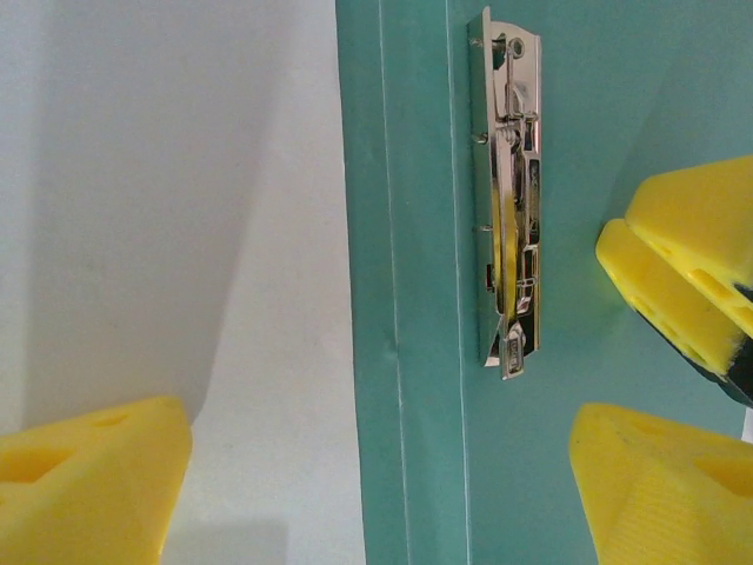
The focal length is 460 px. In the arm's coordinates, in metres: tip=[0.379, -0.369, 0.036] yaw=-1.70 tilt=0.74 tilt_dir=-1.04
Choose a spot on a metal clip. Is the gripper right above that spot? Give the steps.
Metal clip: pixel (514, 188)
Going straight down, the gripper lands at: (333, 397)
Error right in the image ≈ 0.054 m
Error up in the image ≈ 0.052 m
Image right, in the arm's axes = (cos(yaw), sin(yaw)) = (cos(-1.70), sin(-1.70)) = (-0.129, -0.992)
Image up, in the arm's axes = (-sin(yaw), cos(yaw)) = (0.992, -0.129)
Move = error right · image right + error up · image up = 0.054 · (-0.129, -0.992) + 0.052 · (0.992, -0.129) = (0.045, -0.060) m
Goal = tip + move = (0.379, -0.369) + (0.045, -0.060) = (0.424, -0.429) m
Length of the move = √(0.045² + (-0.060)²) = 0.075 m
Lined up (within 0.02 m)? 0.075 ≥ 0.02, so no
